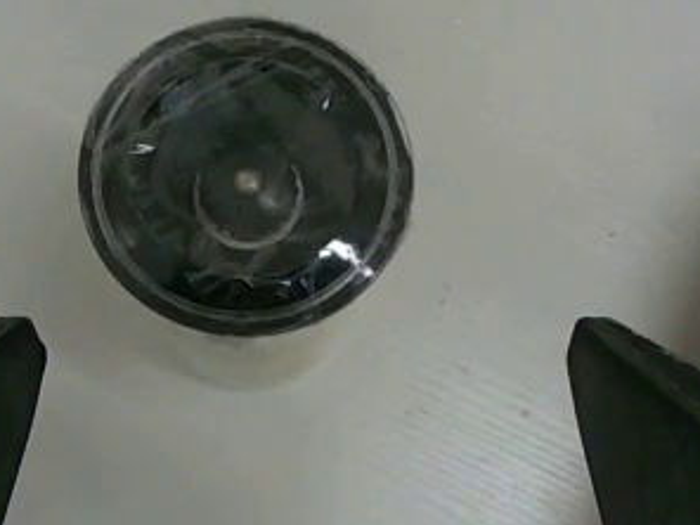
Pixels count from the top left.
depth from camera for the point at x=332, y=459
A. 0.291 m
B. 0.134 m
A. 0.291 m

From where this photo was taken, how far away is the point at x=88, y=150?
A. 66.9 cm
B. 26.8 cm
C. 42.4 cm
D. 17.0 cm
D. 17.0 cm

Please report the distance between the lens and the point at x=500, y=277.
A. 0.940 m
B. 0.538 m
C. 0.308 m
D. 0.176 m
C. 0.308 m

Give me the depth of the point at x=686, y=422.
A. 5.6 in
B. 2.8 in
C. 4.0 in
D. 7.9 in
C. 4.0 in

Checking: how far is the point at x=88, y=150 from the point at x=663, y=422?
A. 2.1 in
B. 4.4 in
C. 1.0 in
B. 4.4 in

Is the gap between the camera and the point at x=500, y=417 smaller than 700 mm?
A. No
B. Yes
B. Yes

